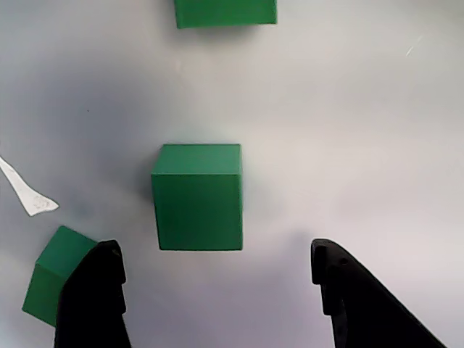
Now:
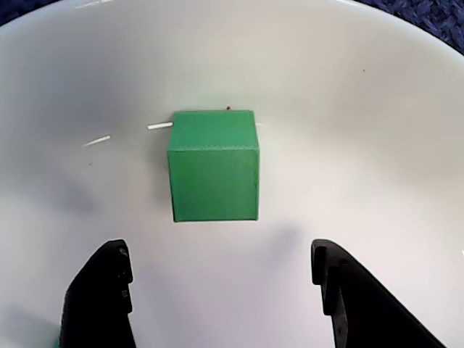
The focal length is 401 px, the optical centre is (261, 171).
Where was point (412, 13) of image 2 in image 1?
out of view
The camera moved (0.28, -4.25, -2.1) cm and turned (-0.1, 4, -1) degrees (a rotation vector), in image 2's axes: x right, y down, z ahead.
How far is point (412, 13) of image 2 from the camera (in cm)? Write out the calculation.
Same point in image 1: out of view, so can't triangulate
Depth by eye ≈ 9.2 cm
